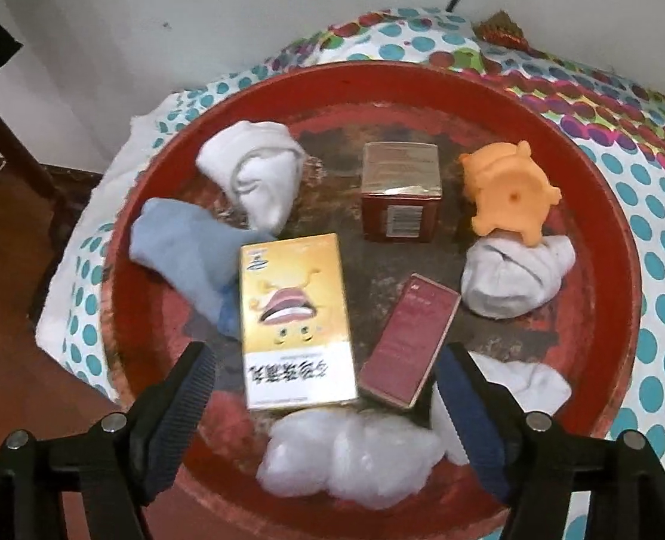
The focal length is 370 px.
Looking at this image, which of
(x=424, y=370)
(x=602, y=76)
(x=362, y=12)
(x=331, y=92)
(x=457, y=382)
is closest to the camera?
(x=457, y=382)

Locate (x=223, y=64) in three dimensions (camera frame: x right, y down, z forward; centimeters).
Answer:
(-18.1, -34.0, 52.6)

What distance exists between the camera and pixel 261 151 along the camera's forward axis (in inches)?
8.26

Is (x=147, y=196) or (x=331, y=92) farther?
(x=331, y=92)

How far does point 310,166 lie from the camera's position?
0.265 metres

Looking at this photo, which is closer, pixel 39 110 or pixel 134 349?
pixel 134 349

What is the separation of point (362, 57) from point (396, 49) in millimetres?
36

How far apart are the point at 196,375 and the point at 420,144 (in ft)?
0.579

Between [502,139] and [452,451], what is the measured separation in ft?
0.766

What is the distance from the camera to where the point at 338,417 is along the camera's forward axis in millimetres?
151

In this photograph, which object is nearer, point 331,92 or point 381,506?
point 381,506

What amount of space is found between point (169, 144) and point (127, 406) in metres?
0.181

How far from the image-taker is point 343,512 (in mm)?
154

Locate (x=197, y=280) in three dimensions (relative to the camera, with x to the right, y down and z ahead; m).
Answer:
(-0.071, 0.006, 0.185)

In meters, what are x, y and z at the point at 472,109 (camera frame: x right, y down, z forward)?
(0.114, -0.129, 0.263)

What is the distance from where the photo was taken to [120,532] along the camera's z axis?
4.3cm

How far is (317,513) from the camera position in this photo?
0.150m

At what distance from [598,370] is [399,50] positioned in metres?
0.314

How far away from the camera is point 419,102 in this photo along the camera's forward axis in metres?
0.282

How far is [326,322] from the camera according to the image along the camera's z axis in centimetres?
17.2

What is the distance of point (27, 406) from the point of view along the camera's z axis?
816mm

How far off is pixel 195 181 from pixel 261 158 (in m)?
0.080

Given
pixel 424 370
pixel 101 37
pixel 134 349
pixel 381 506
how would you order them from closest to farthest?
pixel 381 506 → pixel 424 370 → pixel 134 349 → pixel 101 37
